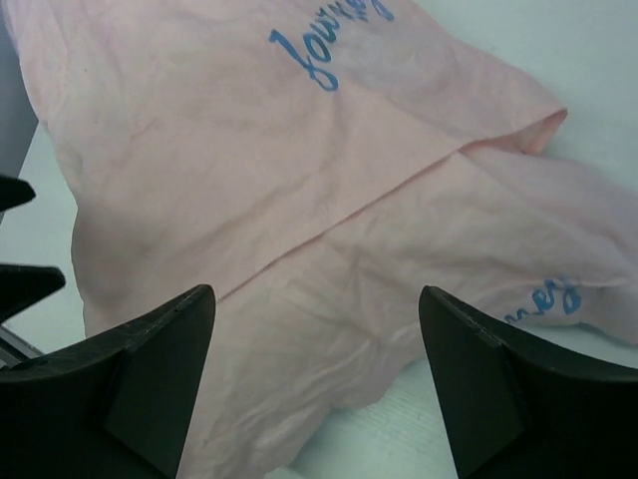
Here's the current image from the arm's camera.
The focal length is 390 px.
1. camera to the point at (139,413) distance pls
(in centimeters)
9.0
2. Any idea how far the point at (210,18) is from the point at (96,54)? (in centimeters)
8.8
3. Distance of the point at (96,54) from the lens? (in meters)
0.267
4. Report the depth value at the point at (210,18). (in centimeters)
24.6
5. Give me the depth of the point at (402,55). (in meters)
0.256
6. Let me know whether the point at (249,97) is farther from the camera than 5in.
yes
